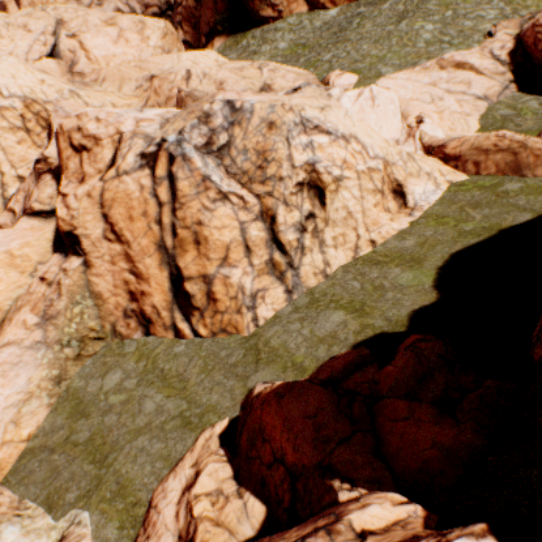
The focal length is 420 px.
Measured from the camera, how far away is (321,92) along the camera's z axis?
23.3 metres

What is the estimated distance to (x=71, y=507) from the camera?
12.3m

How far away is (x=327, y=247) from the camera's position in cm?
1705

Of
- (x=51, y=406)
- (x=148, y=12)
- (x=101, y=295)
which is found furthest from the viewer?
(x=148, y=12)

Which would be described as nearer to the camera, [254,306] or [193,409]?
[193,409]

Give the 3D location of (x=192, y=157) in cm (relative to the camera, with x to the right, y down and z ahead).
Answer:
(-303, -444, 1652)

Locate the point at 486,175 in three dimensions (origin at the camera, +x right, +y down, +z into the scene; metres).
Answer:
(10.15, -4.48, 19.26)

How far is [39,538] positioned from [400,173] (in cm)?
1846

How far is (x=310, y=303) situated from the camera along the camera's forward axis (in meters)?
16.0

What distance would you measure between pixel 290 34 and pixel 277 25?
2.88m

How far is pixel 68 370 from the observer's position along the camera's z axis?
17.6 metres

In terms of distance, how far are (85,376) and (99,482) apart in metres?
5.72

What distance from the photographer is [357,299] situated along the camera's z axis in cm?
1519

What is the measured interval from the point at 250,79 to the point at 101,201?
18.6 meters

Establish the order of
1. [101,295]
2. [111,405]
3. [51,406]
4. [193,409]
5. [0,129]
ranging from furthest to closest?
1. [0,129]
2. [101,295]
3. [51,406]
4. [111,405]
5. [193,409]

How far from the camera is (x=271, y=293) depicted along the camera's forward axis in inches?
643

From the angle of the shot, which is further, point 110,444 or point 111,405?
point 111,405

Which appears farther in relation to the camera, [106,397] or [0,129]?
[0,129]

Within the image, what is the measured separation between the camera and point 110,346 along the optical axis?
1843 cm

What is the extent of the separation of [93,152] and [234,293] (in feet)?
31.3

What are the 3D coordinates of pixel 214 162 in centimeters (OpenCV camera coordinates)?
(-225, -441, 1716)

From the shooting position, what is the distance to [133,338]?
60.0 feet

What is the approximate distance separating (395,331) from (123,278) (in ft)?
37.5
